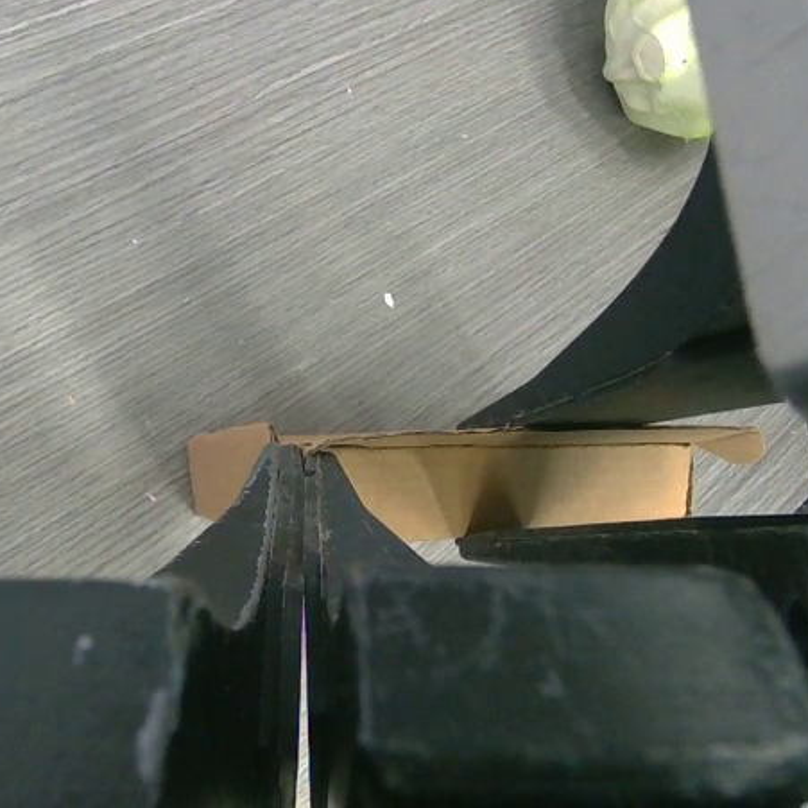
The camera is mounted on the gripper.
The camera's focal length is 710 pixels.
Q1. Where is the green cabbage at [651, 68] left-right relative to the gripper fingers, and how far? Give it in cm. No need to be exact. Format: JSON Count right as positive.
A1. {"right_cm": 14}

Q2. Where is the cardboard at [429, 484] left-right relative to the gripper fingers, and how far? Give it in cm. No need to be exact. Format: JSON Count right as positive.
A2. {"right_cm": 3}

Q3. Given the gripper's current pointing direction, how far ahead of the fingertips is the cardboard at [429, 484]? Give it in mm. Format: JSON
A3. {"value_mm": 7}

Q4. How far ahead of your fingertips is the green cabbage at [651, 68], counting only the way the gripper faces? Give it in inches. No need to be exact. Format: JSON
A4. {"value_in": 8}

